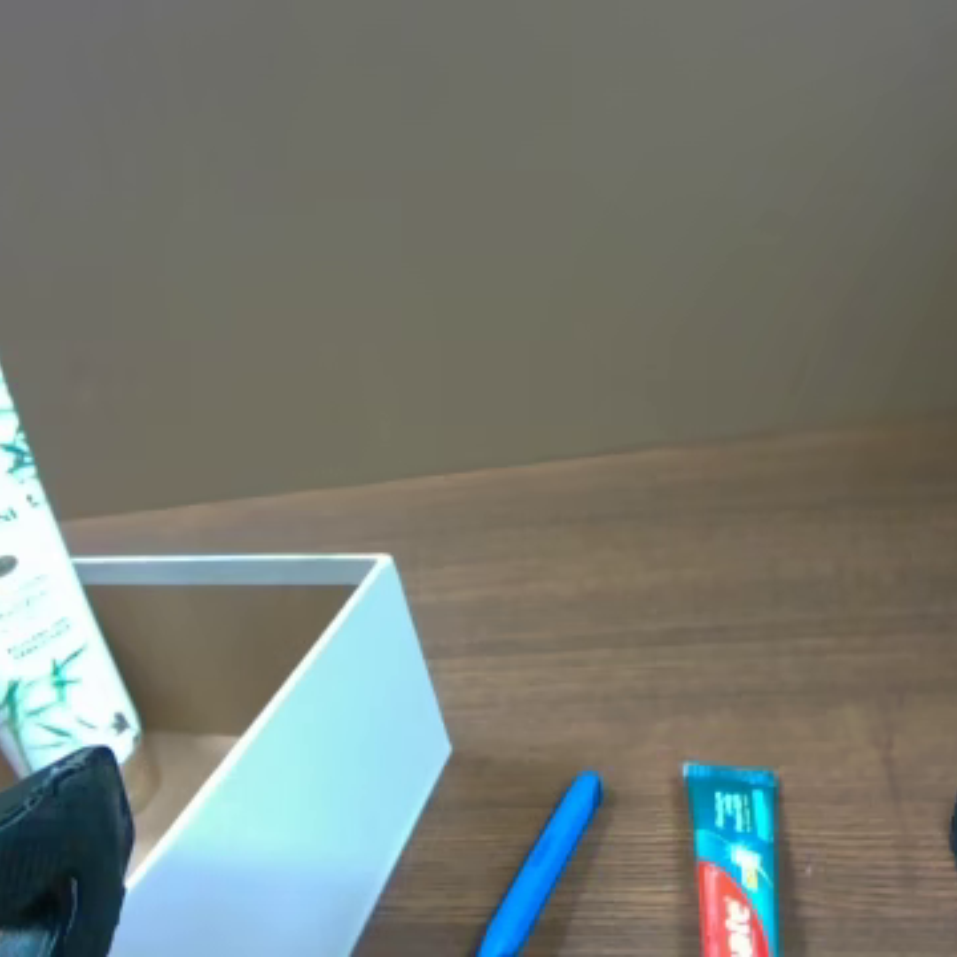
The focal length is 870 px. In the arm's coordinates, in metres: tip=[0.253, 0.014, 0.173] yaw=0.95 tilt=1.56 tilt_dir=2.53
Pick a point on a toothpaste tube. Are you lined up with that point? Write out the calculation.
Toothpaste tube: pixel (735, 793)
Spot straight below the gripper: below the image
Offset right in the image ≈ 0.032 m
Offset up in the image ≈ 0.167 m
Image right, in the arm's axes = (cos(yaw), sin(yaw)) = (cos(0.95), sin(0.95)) = (0.582, 0.813)
Image up, in the arm's axes = (-sin(yaw), cos(yaw)) = (-0.813, 0.582)
Move = offset right × image right + offset up × image up = 0.032 × (0.582, 0.813) + 0.167 × (-0.813, 0.582) = (-0.117, 0.123) m
Goal = tip + move = (0.253, 0.014) + (-0.117, 0.123) = (0.136, 0.137) m
Distance to move = √((-0.117)² + 0.123²) = 0.170 m
Lined up (within 0.02 m)? 0.170 ≥ 0.02, so no
